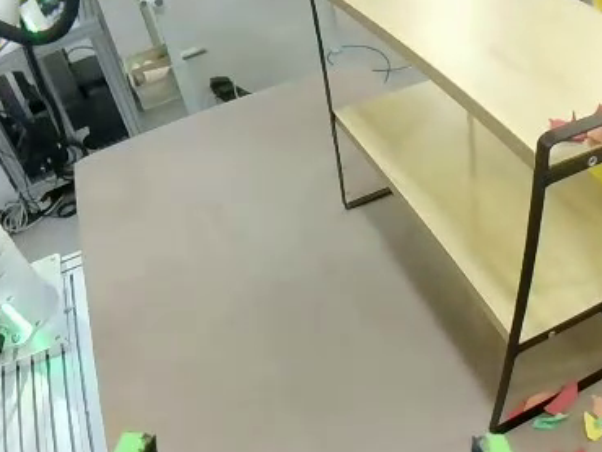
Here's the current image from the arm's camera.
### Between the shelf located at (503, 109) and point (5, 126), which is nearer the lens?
shelf located at (503, 109)

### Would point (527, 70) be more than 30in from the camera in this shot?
No

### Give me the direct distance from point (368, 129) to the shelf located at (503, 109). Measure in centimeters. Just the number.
32

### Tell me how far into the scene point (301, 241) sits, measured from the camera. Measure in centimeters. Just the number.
81

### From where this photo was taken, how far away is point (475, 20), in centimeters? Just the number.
48

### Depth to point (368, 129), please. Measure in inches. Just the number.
27

